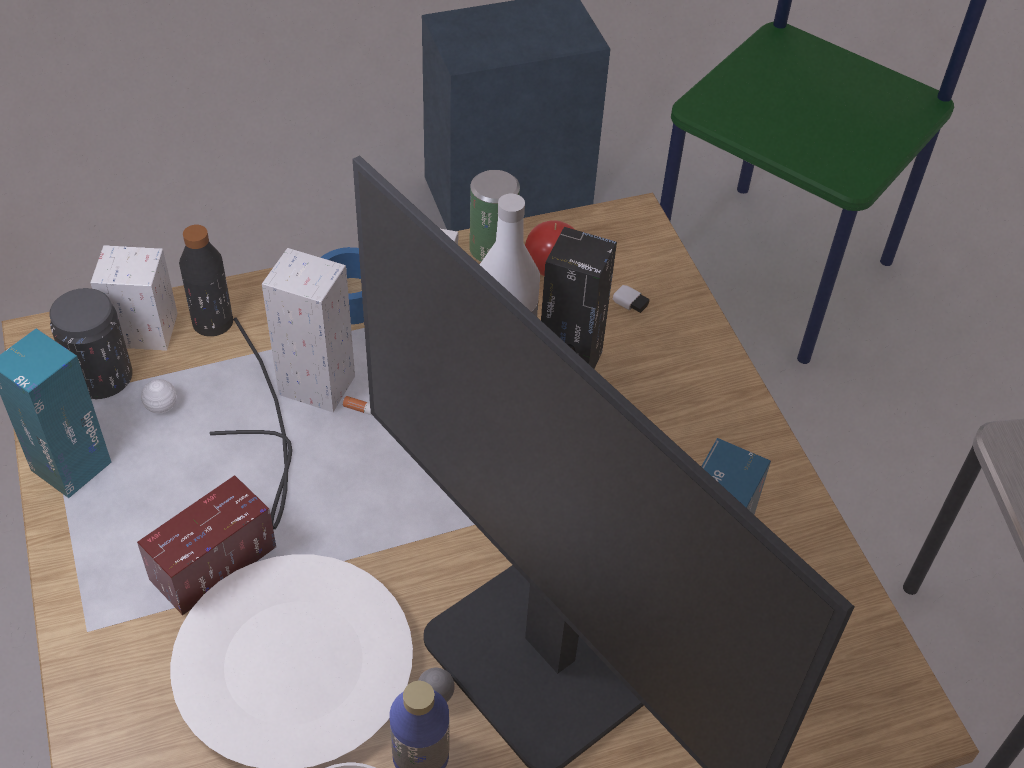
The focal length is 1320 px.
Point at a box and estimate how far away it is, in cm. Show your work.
Location: (579, 291)
Edges: (543, 293), (608, 301)
Size in the image = √((608 - 543)² + (301 - 293)²) = 65 px
True size ≈ 8.3 cm
Depth = focal length · true size / size in the image = 1320 · 8.3 / 65 = 168.6 cm
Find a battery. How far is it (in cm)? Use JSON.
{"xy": [357, 405], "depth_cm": 164.8}
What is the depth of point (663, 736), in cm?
139.1
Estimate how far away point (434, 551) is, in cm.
152.9
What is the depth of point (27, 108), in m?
3.233
